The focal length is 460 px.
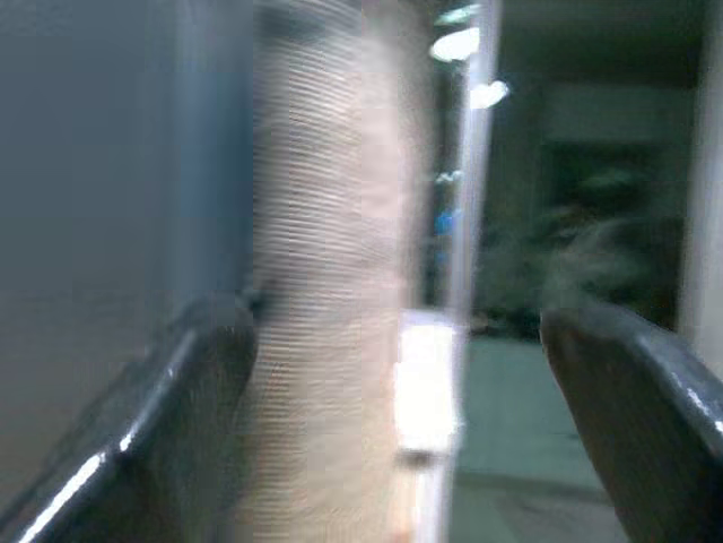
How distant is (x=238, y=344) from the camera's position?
0.268 ft

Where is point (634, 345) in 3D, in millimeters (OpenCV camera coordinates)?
(40, 11, 70)

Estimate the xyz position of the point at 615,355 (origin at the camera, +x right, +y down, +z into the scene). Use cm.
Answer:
(3.9, 1.3, 7.4)

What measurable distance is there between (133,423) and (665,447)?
7.1cm

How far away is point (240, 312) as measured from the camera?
83 mm

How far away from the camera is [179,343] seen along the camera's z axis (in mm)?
69

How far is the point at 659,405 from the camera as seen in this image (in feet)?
0.210

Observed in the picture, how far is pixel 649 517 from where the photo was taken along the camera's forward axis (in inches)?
2.53

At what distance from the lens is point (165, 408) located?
0.203 feet

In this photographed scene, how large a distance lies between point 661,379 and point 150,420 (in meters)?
0.071

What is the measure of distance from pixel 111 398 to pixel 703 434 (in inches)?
3.12

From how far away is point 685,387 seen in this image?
0.063 meters

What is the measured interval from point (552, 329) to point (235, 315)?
6.5cm

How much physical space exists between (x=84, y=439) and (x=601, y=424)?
0.079 meters

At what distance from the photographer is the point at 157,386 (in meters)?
0.063

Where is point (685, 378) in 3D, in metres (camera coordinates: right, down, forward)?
(0.044, 0.014, 0.064)

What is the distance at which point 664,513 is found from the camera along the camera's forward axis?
61 mm
